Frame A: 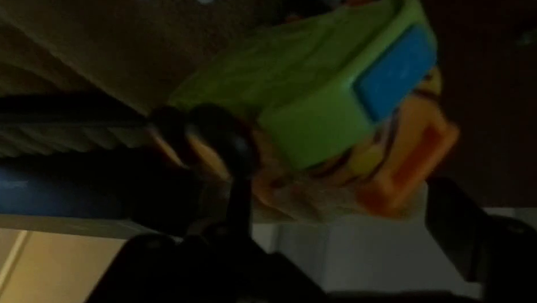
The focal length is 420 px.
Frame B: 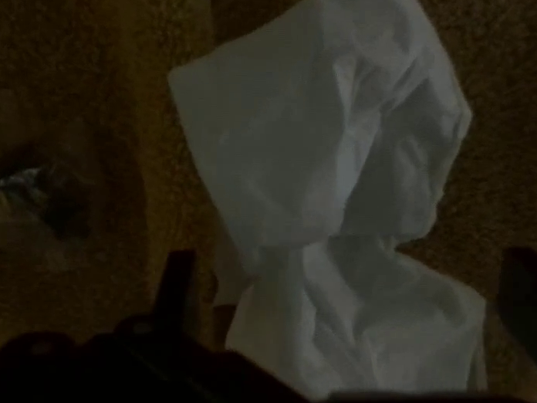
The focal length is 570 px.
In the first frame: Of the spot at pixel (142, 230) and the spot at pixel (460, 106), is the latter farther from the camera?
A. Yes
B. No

B.

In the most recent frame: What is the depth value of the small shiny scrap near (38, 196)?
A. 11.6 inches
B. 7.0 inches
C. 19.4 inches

B.

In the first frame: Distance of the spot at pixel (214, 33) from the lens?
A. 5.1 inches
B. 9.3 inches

B.

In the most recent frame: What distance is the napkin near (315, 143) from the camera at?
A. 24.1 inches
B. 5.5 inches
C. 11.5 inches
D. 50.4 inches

B.

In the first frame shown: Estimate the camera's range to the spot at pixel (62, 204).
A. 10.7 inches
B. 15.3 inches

B.

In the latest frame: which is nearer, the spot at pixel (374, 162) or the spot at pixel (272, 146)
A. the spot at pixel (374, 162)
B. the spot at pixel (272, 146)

B.

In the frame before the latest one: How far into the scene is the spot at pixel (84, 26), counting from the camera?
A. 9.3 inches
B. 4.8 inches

A.

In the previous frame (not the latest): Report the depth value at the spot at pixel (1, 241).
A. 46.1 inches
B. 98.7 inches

A.

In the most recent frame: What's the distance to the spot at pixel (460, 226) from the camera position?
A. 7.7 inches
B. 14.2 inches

A.

